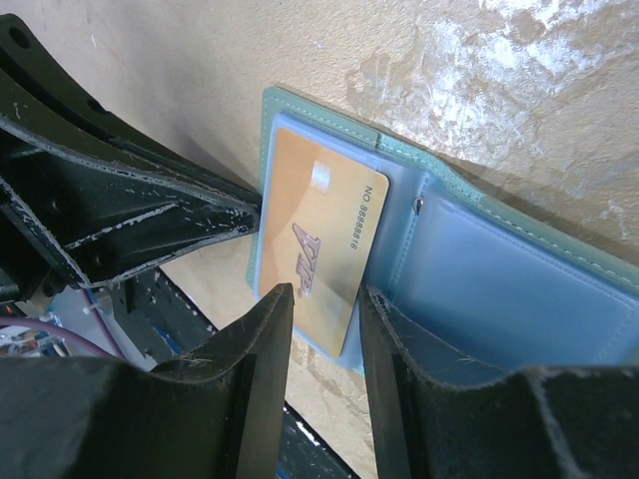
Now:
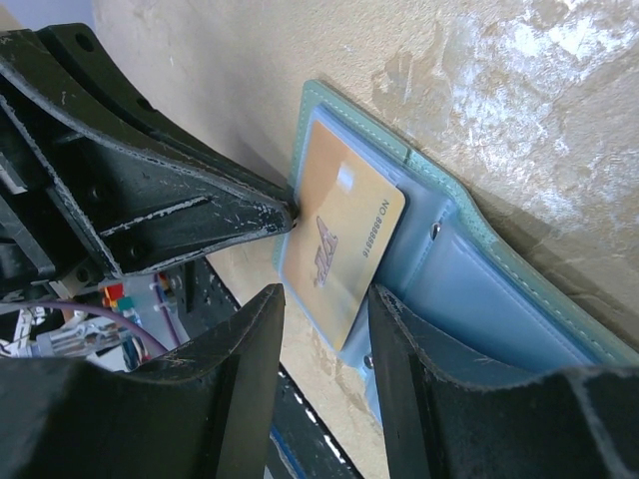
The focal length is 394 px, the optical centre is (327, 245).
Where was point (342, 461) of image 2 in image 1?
[317, 444]
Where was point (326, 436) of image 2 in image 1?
[299, 422]
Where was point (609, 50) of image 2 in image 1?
[580, 68]
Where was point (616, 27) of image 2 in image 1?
[587, 48]
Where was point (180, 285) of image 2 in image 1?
[117, 286]
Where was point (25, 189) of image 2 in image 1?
out of view
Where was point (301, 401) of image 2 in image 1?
hidden
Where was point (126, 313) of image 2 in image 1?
[43, 318]
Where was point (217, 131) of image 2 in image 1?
[158, 121]
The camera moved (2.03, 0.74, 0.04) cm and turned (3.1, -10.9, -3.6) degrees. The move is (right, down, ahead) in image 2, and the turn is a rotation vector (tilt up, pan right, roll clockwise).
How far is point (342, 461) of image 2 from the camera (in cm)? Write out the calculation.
Match in image 1: (317, 444)
Lens distortion: small
Without the rotation = (317, 444) rotated by (-3.1, 10.9, 3.6) degrees = (380, 475)
Shift in x = 380 - 342 = 38 px
Pixels from centre = 380 - 327 = 53 px
Depth = (focal length · move right - pixels from centre · move ahead) / shift = (394 · 2.03 - 53 · 0.04) / 38 = (799.82 - 2.12) / 38 = 797.7 / 38 = 21.0 cm
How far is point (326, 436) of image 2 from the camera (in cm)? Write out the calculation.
Match in image 1: (299, 422)
Lens distortion: small
Without the rotation = (299, 422) rotated by (-3.1, 10.9, 3.6) degrees = (362, 449)
Shift in x = 362 - 326 = 36 px
Pixels from centre = 362 - 327 = 35 px
Depth = (focal length · move right - pixels from centre · move ahead) / shift = (394 · 2.03 - 35 · 0.04) / 36 = (799.82 - 1.4) / 36 = 798.42 / 36 = 22.2 cm
